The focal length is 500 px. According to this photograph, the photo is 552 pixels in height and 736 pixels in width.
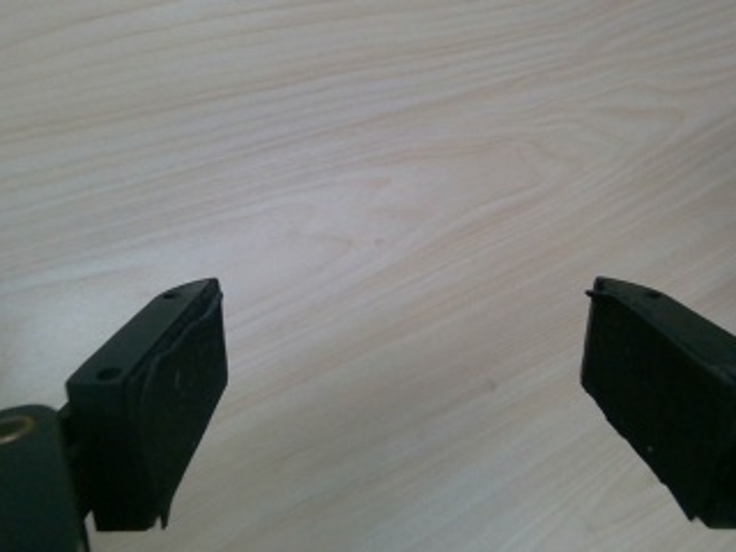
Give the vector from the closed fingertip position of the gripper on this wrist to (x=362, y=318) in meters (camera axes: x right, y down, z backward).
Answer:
(-0.010, 0.011, -0.108)

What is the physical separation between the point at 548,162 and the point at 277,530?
222mm

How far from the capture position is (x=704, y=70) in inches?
12.75

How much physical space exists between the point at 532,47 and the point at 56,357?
0.924 ft

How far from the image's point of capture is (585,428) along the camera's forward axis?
0.247 m

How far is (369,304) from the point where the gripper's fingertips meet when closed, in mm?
111

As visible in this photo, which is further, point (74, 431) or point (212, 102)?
point (212, 102)

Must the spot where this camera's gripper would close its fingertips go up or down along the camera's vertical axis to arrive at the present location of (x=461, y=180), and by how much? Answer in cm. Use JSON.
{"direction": "up", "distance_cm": 5.5}

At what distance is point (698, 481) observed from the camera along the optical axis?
7.1cm

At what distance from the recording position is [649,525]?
0.247 m

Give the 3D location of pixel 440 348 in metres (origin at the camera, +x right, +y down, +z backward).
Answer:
(0.033, 0.033, -0.231)

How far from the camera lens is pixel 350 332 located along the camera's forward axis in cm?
21.9

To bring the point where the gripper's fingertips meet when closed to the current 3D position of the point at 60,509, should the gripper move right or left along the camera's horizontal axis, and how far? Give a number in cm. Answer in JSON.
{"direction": "left", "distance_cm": 3.8}

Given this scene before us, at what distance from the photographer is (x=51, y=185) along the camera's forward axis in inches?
7.59

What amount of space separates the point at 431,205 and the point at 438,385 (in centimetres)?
8.5

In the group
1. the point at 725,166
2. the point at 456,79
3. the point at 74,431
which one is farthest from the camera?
the point at 725,166

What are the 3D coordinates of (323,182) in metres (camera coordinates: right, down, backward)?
(-0.021, -0.043, -0.228)

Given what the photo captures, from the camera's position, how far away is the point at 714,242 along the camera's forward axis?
0.297 metres

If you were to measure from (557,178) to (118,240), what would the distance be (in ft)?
0.717

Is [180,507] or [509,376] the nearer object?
[180,507]

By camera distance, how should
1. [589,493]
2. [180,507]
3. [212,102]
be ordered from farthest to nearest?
[589,493], [212,102], [180,507]

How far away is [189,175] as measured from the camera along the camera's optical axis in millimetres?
210

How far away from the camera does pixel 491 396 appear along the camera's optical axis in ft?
0.767

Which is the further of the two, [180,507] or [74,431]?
[180,507]

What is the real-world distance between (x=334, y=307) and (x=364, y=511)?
0.283 ft

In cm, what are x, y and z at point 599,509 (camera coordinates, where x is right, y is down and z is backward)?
(11.1, 11.2, -24.0)

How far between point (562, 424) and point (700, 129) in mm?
209
